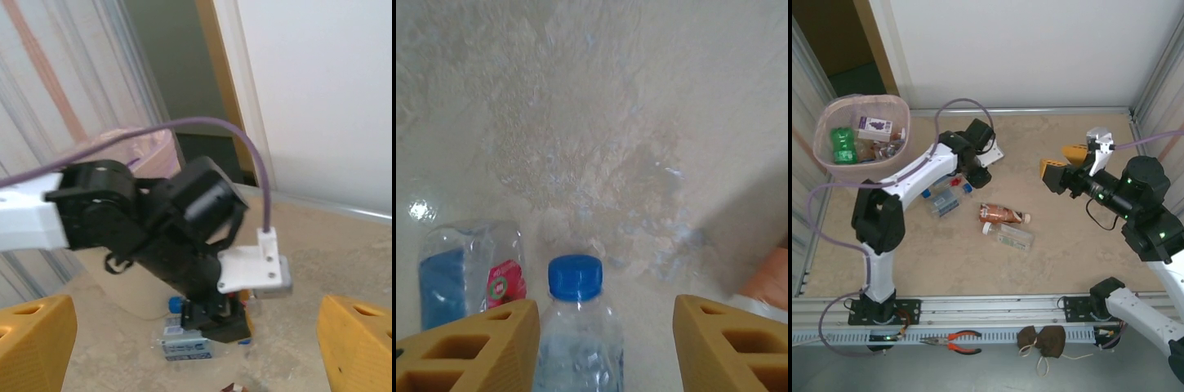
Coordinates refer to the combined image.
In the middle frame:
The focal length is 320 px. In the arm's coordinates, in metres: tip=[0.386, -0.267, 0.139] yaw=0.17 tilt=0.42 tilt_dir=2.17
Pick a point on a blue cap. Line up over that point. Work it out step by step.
Blue cap: at (576, 278)
Going straight down, the gripper lands at: (635, 233)
Gap right in the image ≈ -0.030 m
Gap up in the image ≈ -0.019 m
Image right, in the arm's axes = (cos(yaw), sin(yaw)) = (cos(0.17), sin(0.17)) = (0.986, 0.169)
Image up, in the arm's axes = (-sin(yaw), cos(yaw)) = (-0.169, 0.986)
Move = gap right × image right + gap up × image up = -0.030 × (0.986, 0.169) + (-0.019) × (-0.169, 0.986) = (-0.026, -0.024) m
Target = tip + move = (0.386, -0.267) + (-0.026, -0.024) = (0.360, -0.291) m
Length of the move = √((-0.026)² + (-0.024)²) = 0.035 m
Already lined up (within 0.02 m)? 0.035 ≥ 0.02, so no
